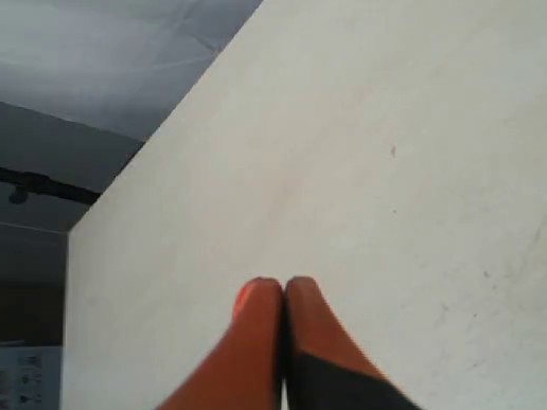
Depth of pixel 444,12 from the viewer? 305 mm
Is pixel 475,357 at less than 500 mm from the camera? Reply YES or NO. YES
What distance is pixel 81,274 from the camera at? 622 mm
